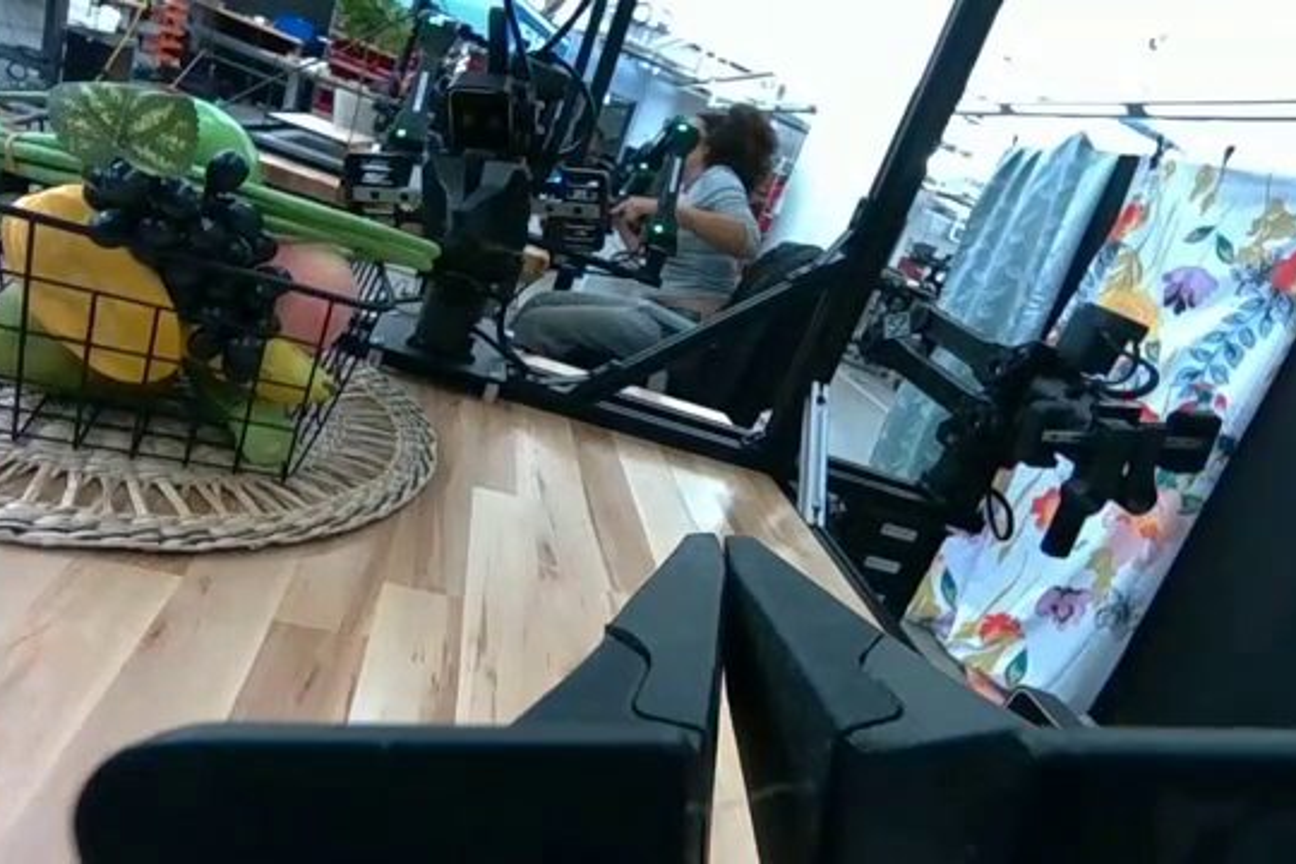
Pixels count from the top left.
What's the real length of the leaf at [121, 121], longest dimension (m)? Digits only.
0.061
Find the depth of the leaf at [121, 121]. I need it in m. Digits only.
0.331
